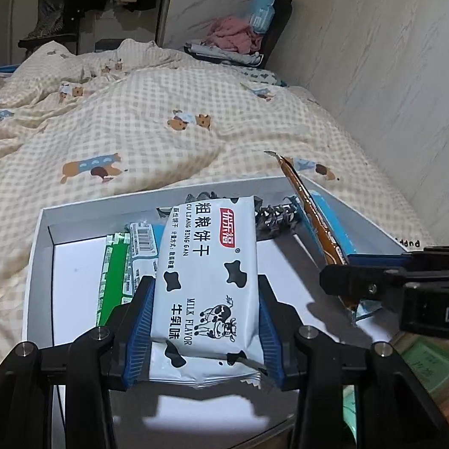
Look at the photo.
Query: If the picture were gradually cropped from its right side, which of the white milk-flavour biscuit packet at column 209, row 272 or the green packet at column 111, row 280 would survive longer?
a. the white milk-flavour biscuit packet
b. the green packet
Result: b
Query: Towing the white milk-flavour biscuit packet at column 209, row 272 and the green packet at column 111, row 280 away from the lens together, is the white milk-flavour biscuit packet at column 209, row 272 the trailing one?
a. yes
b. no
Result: a
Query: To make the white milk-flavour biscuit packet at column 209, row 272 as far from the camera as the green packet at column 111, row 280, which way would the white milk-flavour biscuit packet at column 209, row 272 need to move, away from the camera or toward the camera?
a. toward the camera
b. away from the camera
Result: b
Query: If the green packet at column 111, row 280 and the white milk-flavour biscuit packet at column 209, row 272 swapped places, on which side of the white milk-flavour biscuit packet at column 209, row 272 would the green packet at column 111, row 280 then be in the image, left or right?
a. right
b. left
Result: a
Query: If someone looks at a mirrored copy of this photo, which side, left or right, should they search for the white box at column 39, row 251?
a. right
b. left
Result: a
